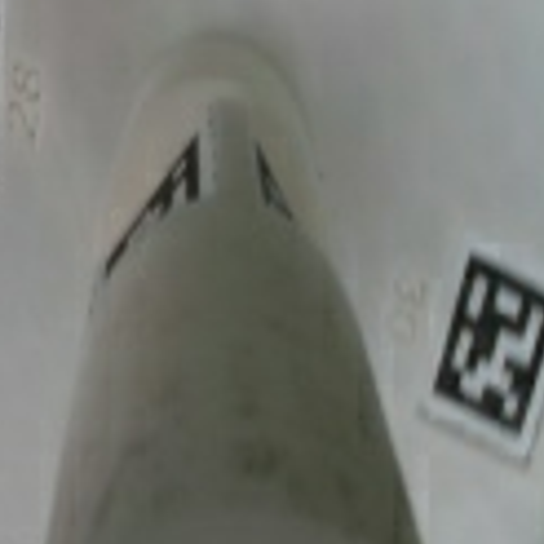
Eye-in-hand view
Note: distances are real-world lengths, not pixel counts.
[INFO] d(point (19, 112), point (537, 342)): 11 cm.
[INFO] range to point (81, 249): 15 cm.
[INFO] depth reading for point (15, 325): 15 cm.
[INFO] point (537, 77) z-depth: 14 cm.
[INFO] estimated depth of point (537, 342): 16 cm.
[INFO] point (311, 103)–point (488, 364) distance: 5 cm.
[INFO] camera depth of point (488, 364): 16 cm.
